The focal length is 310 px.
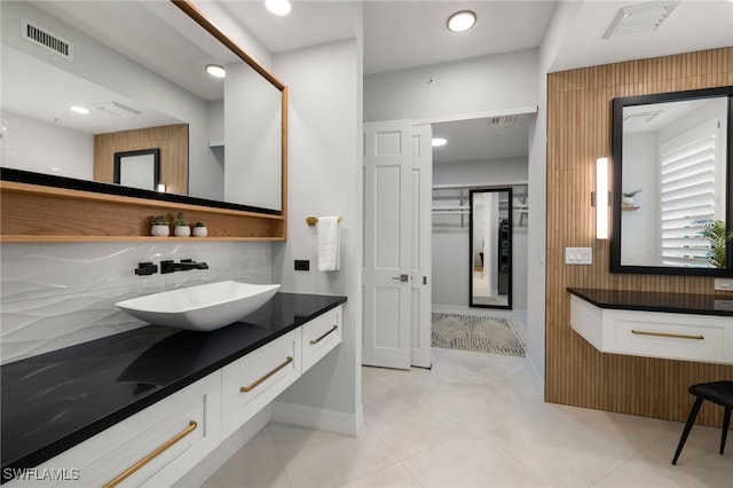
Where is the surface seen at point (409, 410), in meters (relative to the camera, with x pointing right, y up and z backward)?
(0.31, -1.21, -2.24)

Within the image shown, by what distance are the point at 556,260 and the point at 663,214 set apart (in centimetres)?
74

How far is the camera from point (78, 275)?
1.11 m

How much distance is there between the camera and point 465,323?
4367mm

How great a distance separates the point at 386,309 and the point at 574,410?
1.61 m

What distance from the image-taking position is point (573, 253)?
2307 mm

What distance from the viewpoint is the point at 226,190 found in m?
1.73

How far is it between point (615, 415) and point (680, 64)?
8.12 feet

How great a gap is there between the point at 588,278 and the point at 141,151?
283 centimetres

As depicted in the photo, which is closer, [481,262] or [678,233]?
[678,233]

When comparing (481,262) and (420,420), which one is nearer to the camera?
(420,420)

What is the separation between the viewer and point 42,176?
95cm

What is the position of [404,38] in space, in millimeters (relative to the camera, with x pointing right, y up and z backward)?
(311, 1667, -2496)

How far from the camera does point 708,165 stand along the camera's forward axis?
6.77 feet

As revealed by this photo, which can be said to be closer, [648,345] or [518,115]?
[648,345]

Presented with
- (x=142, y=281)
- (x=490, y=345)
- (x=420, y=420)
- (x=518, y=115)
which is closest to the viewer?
(x=142, y=281)

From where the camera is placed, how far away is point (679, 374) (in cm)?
213

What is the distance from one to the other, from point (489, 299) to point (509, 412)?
8.97 ft

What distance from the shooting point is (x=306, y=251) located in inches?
80.7

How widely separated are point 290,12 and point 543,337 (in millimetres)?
2835

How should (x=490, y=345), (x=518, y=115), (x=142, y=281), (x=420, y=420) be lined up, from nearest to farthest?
(x=142, y=281), (x=420, y=420), (x=518, y=115), (x=490, y=345)

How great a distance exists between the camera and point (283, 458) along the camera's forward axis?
1.75 m

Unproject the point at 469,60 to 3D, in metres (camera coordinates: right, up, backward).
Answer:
(0.92, 1.66, -2.77)
